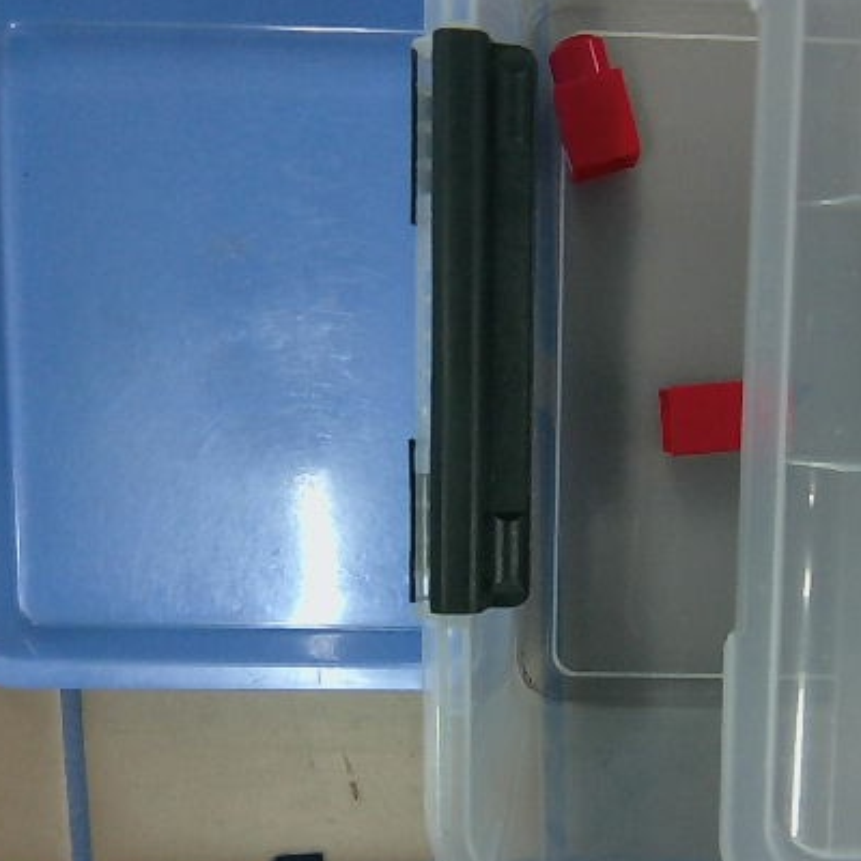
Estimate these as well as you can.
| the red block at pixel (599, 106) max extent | 6 cm. |
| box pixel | (489, 831) |
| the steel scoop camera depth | No steel scoop in this image. |
